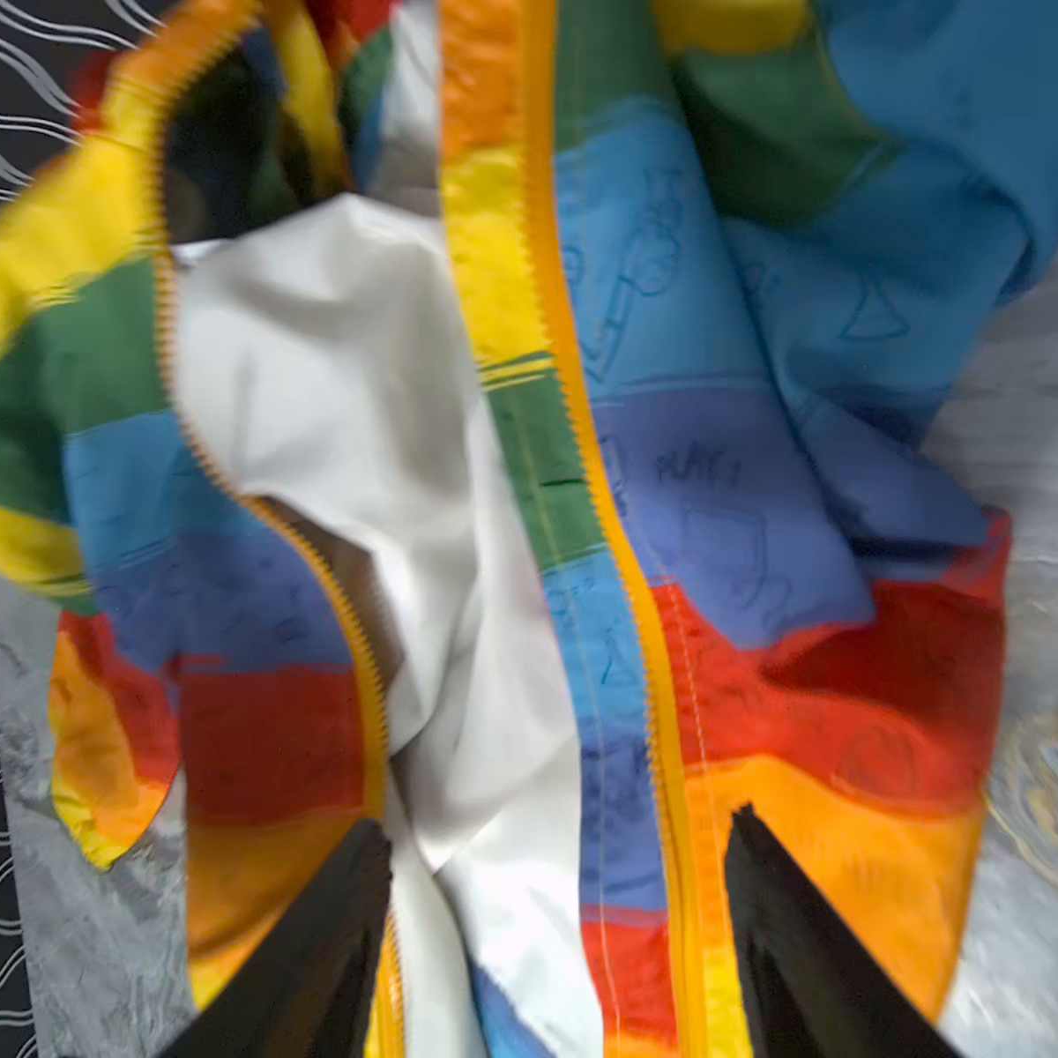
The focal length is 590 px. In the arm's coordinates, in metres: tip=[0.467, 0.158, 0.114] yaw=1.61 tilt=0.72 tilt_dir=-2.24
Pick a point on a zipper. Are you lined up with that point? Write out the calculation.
Zipper: at (219, 38)
Spot straight below the gripper: (719, 701)
Error right in the picture ≈ -0.144 m
Error up in the picture ≈ 0.191 m
Picture right, in the arm's axes = (cos(yaw), sin(yaw)) = (cos(1.61), sin(1.61)) = (-0.039, 0.999)
Picture up, in the arm's axes = (-sin(yaw), cos(yaw)) = (-0.999, -0.039)
Move = error right × picture right + error up × picture up = -0.144 × (-0.039, 0.999) + 0.191 × (-0.999, -0.039) = (-0.185, -0.151) m
Goal = tip + move = (0.467, 0.158) + (-0.185, -0.151) = (0.282, 0.007) m
Distance to move = √((-0.185)² + (-0.151)²) = 0.239 m
Lined up (within 0.02 m)? 0.239 ≥ 0.02, so no
